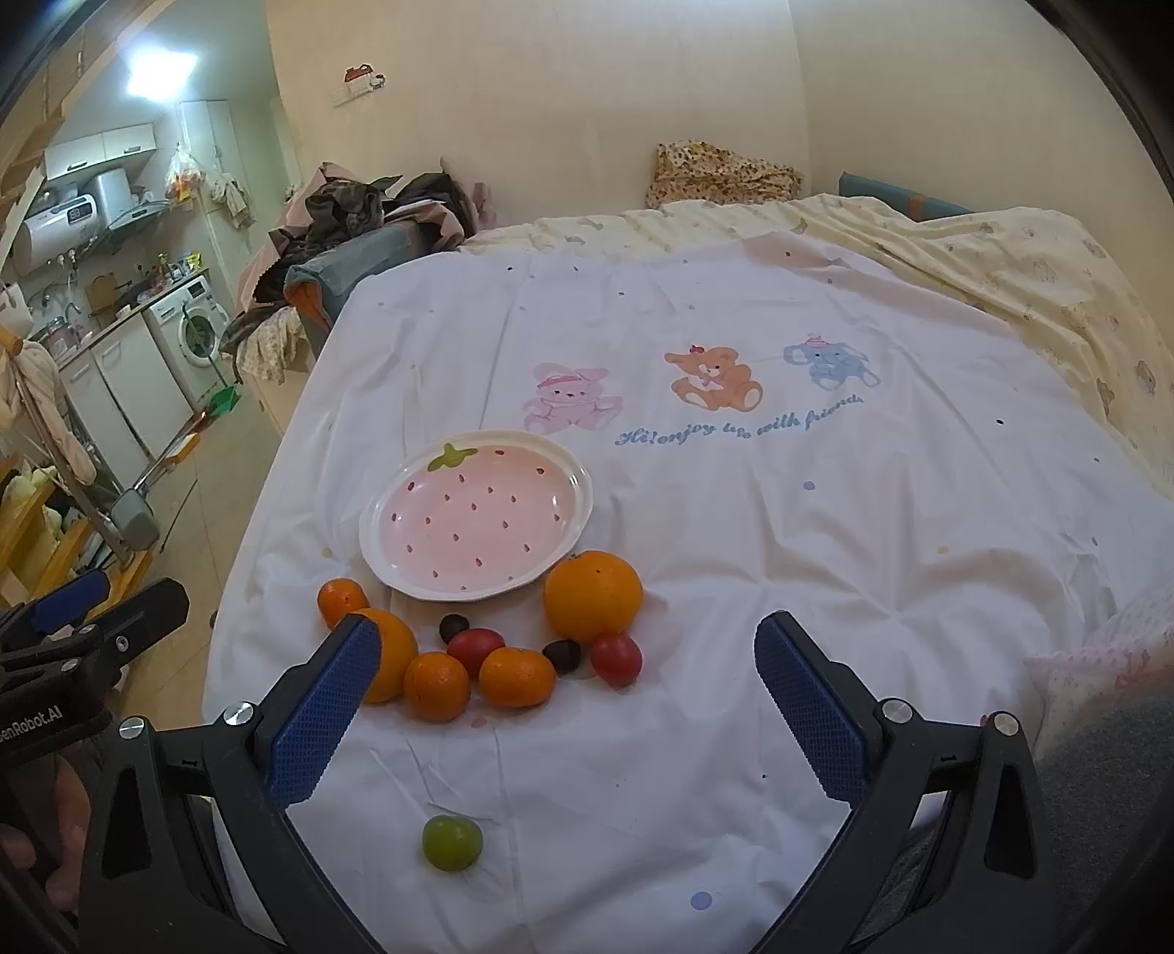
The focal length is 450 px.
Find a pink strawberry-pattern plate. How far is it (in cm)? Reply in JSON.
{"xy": [483, 511], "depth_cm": 39.5}
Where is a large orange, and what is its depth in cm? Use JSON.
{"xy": [593, 594], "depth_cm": 26.8}
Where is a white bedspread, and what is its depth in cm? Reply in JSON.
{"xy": [915, 488], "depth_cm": 30.1}
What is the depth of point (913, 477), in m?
0.309
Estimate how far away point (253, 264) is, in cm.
89.2
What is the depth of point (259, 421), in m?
1.781
